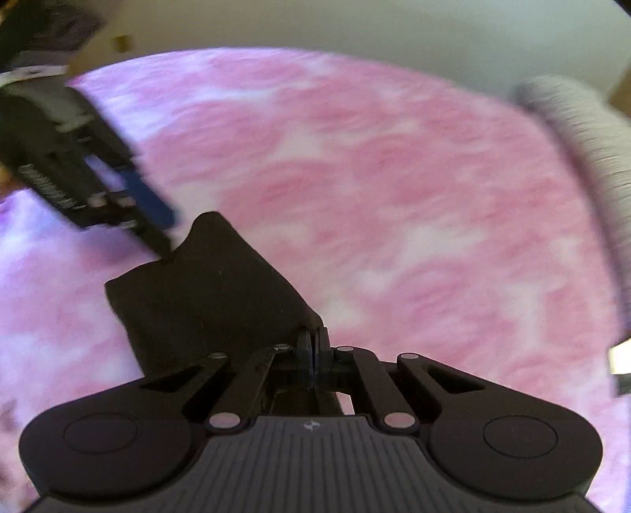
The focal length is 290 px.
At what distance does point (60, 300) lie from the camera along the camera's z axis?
15.5 cm

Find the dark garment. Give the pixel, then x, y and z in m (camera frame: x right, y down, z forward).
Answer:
(205, 291), at (-0.058, 0.012, 0.152)

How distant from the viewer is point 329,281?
0.186 metres

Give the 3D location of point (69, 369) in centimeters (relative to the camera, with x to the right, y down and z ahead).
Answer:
(-16.1, 6.6, 13.8)

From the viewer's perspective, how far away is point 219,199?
7.91 inches

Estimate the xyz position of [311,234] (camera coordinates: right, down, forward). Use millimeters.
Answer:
(-1, -23, 198)

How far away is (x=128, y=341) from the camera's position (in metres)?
0.144

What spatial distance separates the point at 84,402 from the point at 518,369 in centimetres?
25.4

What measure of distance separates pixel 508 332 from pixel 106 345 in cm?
28.6

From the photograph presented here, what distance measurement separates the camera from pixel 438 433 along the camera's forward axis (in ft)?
0.170

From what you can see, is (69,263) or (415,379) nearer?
(415,379)

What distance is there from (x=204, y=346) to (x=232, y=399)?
0.083m

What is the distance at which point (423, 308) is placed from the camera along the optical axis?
0.617ft

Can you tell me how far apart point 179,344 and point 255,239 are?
3.36 inches

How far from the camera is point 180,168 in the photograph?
20.8 centimetres

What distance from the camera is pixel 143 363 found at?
134 mm

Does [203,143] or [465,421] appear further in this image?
[203,143]

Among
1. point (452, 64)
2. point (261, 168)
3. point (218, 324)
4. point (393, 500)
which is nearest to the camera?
point (393, 500)
